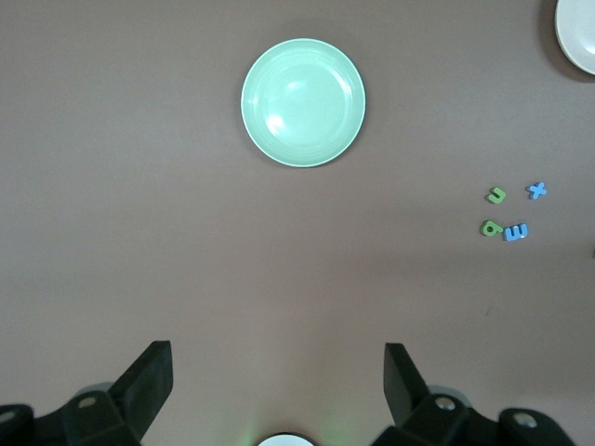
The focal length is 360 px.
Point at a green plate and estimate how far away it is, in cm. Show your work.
Location: (303, 102)
Endpoints: (303, 38), (303, 166)
Apparent size = 166 - 38 = 128 px
Real size: about 20.0 cm
Depth = focal length * real size / apparent size = 360 * 20.0 / 128 = 56.2 cm
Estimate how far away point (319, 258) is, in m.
0.646
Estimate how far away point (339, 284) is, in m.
0.653
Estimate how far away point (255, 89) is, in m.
0.585
